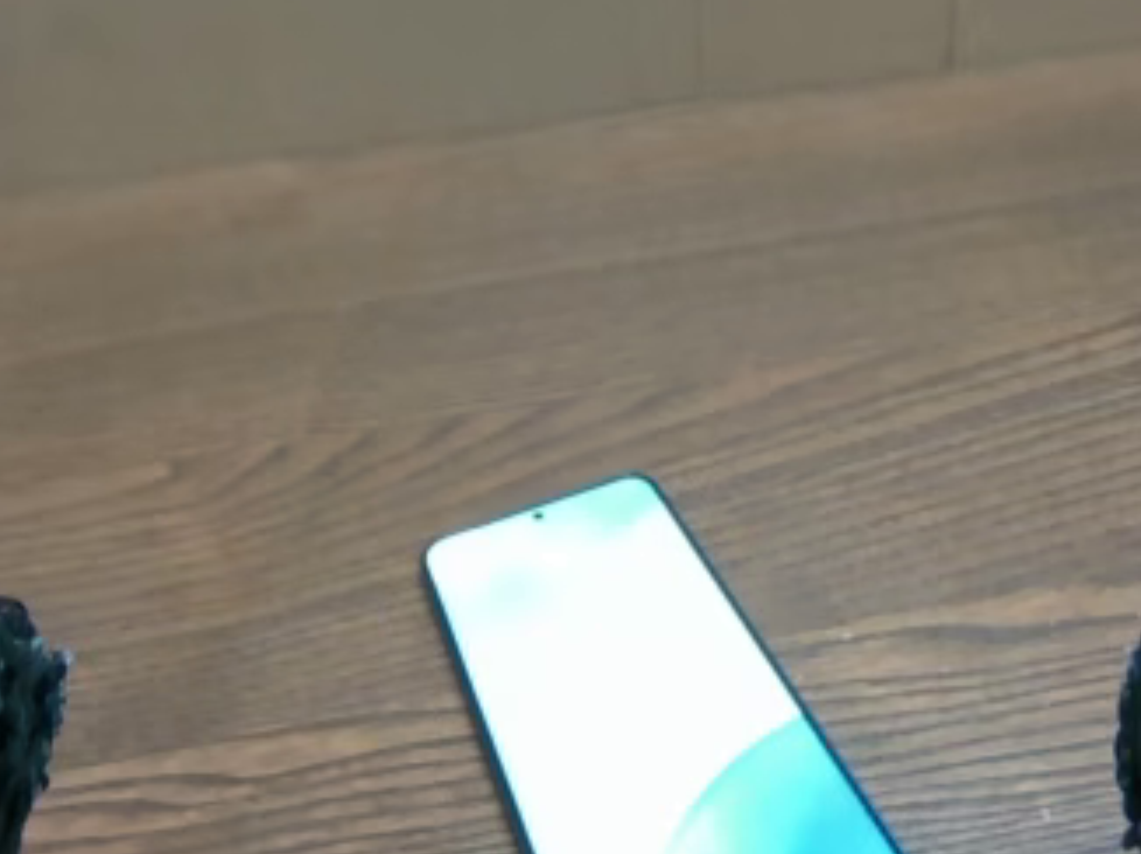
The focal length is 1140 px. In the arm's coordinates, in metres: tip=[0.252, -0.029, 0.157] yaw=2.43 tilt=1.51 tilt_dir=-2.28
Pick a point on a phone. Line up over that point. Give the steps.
Phone: at (677, 778)
Where the gripper would land: below the image
Error right in the image ≈ 0.008 m
Error up in the image ≈ 0.104 m
Image right, in the arm's axes = (cos(yaw), sin(yaw)) = (cos(2.43), sin(2.43)) = (-0.757, 0.653)
Image up, in the arm's axes = (-sin(yaw), cos(yaw)) = (-0.653, -0.757)
Move = error right · image right + error up · image up = 0.008 · (-0.757, 0.653) + 0.104 · (-0.653, -0.757) = (-0.074, -0.074) m
Target = tip + move = (0.252, -0.029) + (-0.074, -0.074) = (0.178, -0.103) m
Length of the move = √((-0.074)² + (-0.074)²) = 0.105 m
Lined up already (within 0.02 m)? 0.105 ≥ 0.02, so no
